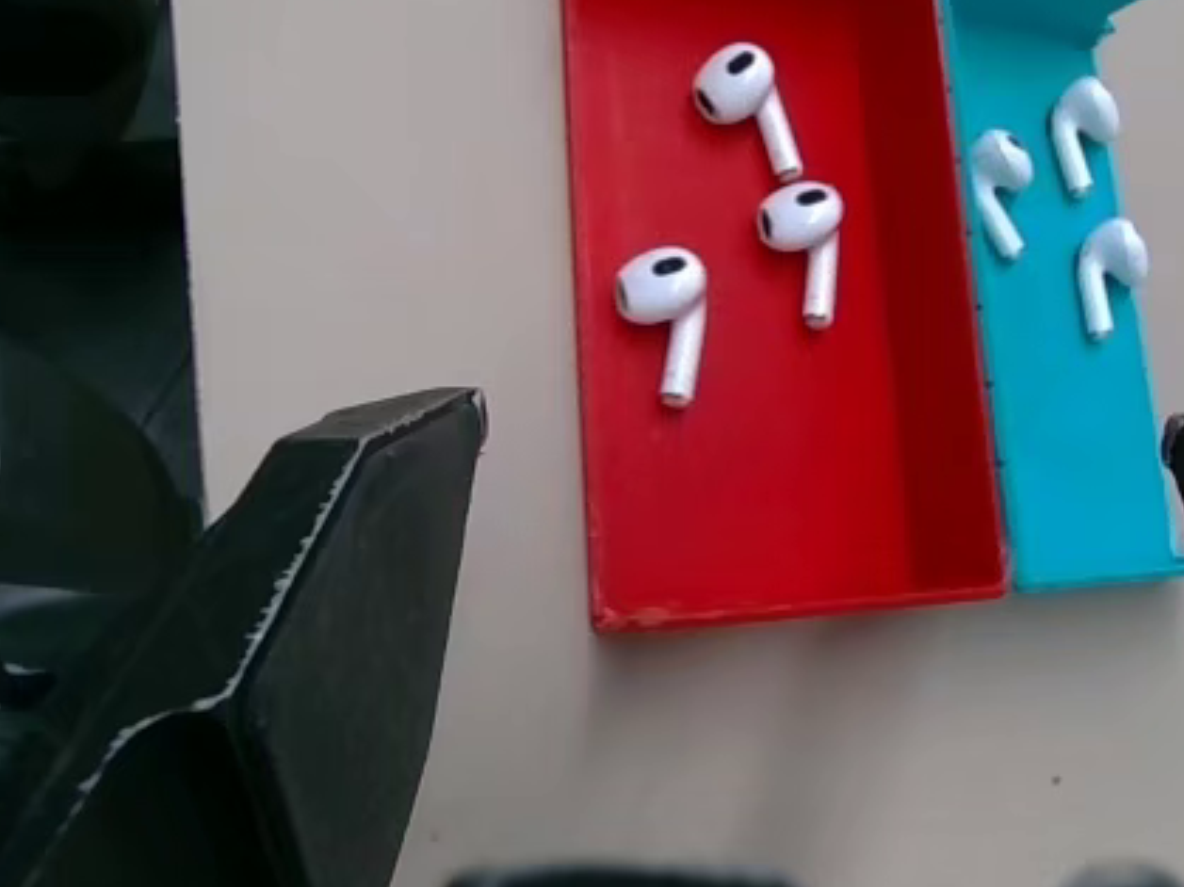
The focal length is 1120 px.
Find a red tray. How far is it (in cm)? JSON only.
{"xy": [820, 481], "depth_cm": 22.5}
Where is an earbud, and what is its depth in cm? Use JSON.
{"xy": [733, 86], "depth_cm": 22.8}
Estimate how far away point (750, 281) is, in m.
0.231
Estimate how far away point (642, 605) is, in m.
0.203
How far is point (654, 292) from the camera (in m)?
0.209
